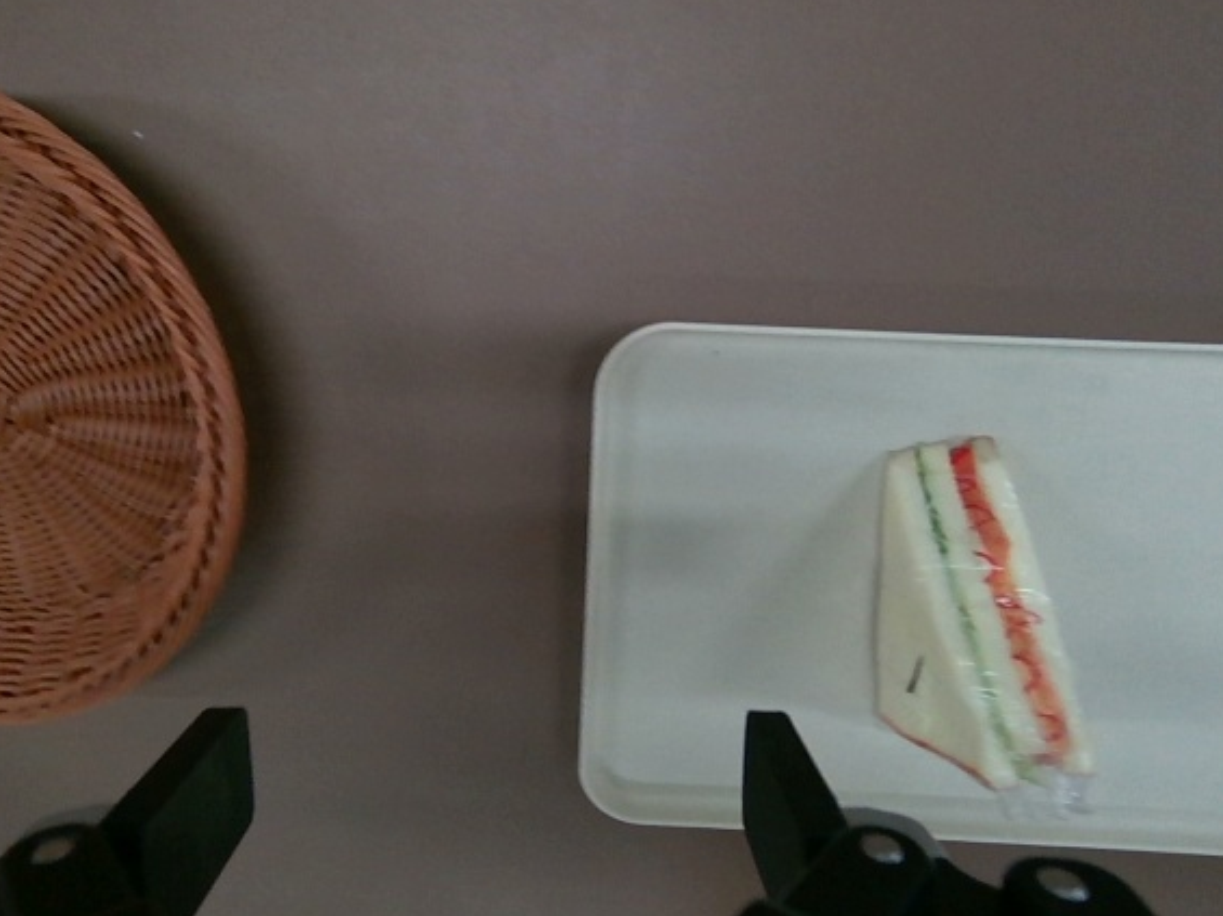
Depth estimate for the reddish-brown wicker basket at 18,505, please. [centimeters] 40.5 cm
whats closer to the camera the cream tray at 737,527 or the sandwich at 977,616 the sandwich
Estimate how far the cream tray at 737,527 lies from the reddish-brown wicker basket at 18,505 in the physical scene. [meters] 0.349 m
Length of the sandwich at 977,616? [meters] 0.148 m
